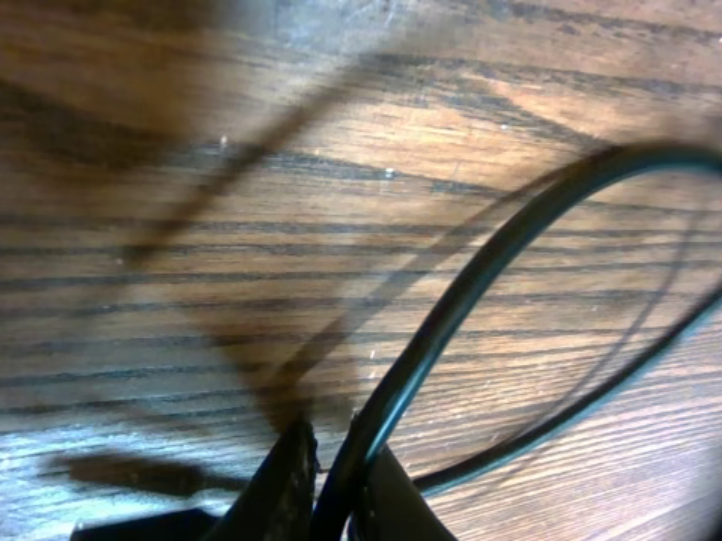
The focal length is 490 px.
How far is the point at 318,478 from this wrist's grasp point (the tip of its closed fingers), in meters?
0.01

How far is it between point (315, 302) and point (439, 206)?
2.5cm

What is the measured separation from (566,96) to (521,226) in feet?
0.07

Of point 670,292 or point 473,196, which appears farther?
point 670,292

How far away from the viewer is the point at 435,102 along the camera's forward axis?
2.69 inches

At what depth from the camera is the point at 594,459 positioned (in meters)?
0.16

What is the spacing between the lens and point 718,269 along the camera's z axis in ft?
0.41

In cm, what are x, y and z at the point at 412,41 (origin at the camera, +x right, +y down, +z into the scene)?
(0.7, -2.9, 6.2)

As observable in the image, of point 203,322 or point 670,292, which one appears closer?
point 203,322

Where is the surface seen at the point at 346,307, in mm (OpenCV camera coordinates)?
(-3, 6, 82)

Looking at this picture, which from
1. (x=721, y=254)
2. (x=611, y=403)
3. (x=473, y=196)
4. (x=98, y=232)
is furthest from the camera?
(x=611, y=403)

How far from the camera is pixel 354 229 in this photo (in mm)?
74

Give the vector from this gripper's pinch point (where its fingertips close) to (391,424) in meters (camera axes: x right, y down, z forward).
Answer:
(0.011, -0.010, -0.017)

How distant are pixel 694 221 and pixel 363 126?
85 millimetres

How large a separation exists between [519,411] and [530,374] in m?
0.01

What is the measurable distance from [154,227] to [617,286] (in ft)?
0.32

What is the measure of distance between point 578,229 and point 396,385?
4.8cm

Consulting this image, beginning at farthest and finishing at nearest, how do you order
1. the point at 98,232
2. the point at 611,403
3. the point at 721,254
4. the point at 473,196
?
the point at 611,403, the point at 721,254, the point at 473,196, the point at 98,232

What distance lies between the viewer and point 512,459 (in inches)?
5.38

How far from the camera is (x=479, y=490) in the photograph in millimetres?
141

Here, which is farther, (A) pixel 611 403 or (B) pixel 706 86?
(A) pixel 611 403

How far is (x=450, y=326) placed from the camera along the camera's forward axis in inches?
3.32

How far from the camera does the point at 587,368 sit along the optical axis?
0.13 meters

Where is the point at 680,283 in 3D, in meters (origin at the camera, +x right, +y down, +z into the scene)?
(0.078, 0.003, 0.122)

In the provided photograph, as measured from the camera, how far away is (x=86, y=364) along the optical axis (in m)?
0.07

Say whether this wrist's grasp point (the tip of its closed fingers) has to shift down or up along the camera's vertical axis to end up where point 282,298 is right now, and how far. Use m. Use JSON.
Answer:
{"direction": "up", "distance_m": 0.030}

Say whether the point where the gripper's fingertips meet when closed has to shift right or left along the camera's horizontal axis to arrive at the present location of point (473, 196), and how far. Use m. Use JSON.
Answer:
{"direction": "right", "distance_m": 0.024}
